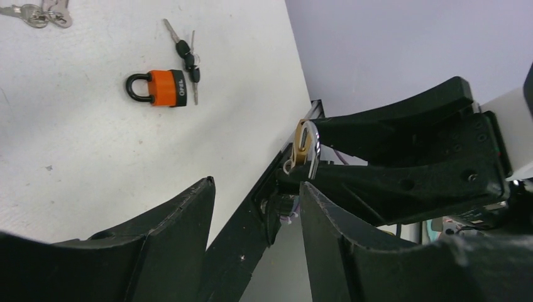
the orange padlock at pixel 164,88 lateral side = left
